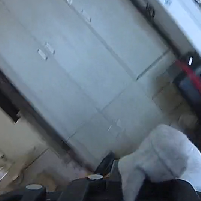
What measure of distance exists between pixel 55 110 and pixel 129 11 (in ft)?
3.032

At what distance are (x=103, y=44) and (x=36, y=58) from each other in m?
0.512

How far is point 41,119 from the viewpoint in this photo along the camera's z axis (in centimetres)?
216.0

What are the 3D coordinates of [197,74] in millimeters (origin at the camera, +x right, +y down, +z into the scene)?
(446, -122, 1234)

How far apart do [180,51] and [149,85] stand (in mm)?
353

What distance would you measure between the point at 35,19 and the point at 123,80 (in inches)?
31.89

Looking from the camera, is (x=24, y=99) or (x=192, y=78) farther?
(x=24, y=99)

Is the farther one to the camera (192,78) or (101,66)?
(101,66)

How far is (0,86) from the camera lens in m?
1.807

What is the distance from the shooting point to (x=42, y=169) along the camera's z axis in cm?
223.1

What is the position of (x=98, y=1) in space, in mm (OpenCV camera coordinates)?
(-22, -738, 2012)

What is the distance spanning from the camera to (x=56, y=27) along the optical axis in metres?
2.015

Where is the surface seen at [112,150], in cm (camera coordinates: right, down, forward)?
(8.5, 37.9, 211.3)

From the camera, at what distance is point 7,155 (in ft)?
7.358

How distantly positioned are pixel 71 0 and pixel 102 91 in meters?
0.726

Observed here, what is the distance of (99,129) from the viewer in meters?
2.103

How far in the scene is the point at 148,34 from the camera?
6.696 ft

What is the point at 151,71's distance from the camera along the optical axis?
206.6 cm

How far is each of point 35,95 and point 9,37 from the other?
48.0cm

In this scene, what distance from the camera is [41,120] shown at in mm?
2161

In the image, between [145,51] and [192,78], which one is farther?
[145,51]
